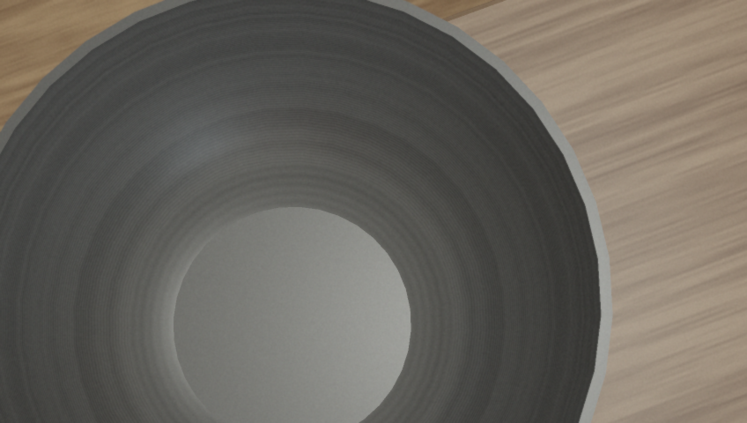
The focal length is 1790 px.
Q1. Tell me how far into the scene pixel (277, 166) sits, measured from the camera.
A1. Its depth is about 0.539 m.

Q2. Compute the depth of pixel (601, 356) in camera coordinates.
A2. 0.469 m, roughly.

Q3. What's the distance from my viewpoint to pixel (273, 186)?
A3. Pixel (273, 186) sits about 0.539 m away.

Q4. What distance separates pixel (83, 213) from the camera?
A4. Pixel (83, 213) sits about 0.519 m away.

Q5. Camera distance of pixel (62, 278)?
A5. It's about 0.516 m away.

